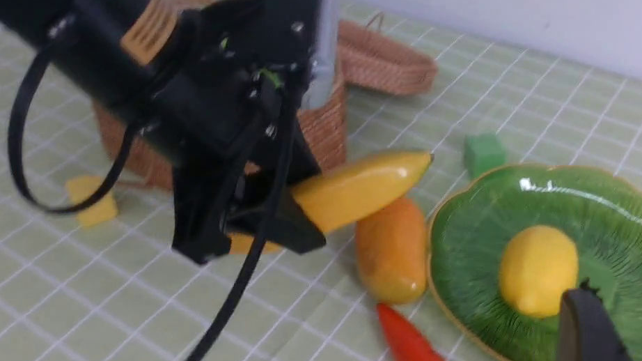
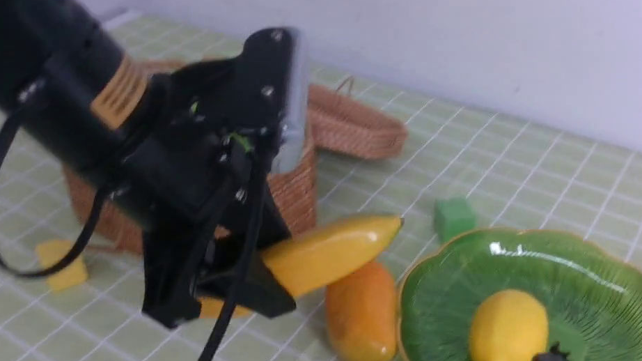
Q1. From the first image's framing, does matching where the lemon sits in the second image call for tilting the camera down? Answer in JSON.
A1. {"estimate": "no"}

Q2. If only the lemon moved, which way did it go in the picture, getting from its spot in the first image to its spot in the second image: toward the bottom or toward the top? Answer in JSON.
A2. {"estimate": "toward the bottom"}

